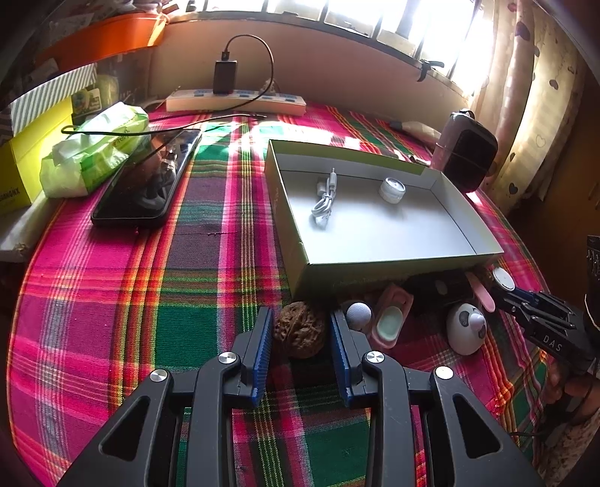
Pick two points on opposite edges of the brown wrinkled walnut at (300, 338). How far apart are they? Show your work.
Actual span ≈ 2.9 cm
Edges: (300, 301), (300, 359)
Apparent span = 359 − 301 = 58 px
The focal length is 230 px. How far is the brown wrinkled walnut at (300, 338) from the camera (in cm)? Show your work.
Depth = focal length × actual span / apparent span = 230 × 2.9 / 58 = 11.5 cm
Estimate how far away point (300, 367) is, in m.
0.115
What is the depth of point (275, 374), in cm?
11.0
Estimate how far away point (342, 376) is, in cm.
7.5
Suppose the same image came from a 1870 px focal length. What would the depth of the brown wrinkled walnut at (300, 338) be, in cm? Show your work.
Depth = focal length × actual span / apparent span = 1870 × 2.9 / 58 = 93.5 cm
